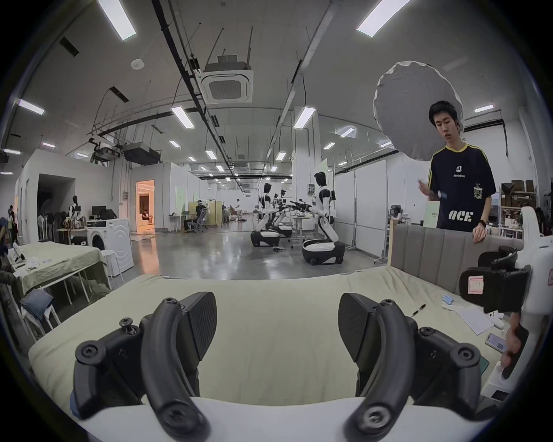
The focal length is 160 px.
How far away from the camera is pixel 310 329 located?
52.9 centimetres

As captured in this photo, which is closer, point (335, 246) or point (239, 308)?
point (239, 308)

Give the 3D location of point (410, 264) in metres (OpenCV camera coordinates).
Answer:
(0.951, 0.305, 0.881)

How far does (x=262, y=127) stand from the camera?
6.89m

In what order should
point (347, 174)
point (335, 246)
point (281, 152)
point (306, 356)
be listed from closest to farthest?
point (306, 356), point (335, 246), point (347, 174), point (281, 152)

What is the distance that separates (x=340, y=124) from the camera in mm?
6443

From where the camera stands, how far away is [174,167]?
6072 millimetres

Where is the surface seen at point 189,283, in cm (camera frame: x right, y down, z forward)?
(-54.7, 38.9, 89.4)

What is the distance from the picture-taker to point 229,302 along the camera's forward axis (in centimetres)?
72.6

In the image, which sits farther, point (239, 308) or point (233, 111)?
point (233, 111)

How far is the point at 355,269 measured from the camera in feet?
7.58

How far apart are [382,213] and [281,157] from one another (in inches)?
226.54

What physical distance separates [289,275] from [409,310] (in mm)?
1839

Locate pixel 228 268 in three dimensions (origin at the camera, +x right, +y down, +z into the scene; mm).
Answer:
(-806, 781, 2593)

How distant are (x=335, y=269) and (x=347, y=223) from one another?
1.67 meters

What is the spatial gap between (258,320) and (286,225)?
196.15 inches

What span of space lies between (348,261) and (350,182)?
73.08 inches

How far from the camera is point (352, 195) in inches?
134.84

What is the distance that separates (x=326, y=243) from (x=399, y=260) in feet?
5.33

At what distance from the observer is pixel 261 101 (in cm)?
507.9

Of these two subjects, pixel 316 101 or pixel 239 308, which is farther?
pixel 316 101

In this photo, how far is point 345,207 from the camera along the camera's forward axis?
3.76 m

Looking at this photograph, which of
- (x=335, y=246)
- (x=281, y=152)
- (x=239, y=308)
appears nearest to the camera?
(x=239, y=308)
